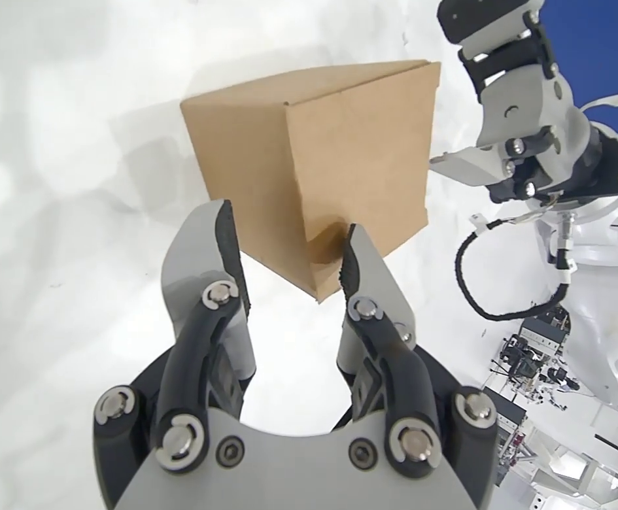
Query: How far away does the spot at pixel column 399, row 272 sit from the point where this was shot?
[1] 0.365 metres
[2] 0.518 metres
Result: 1
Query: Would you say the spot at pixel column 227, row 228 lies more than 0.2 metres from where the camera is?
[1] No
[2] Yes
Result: 1
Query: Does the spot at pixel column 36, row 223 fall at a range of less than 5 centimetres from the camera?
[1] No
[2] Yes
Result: 1
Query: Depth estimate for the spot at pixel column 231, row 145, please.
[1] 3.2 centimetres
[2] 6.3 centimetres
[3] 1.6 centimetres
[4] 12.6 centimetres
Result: 4
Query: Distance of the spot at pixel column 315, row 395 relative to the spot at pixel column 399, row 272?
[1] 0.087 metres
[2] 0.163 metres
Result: 2
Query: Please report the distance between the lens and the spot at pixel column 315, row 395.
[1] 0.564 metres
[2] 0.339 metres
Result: 2
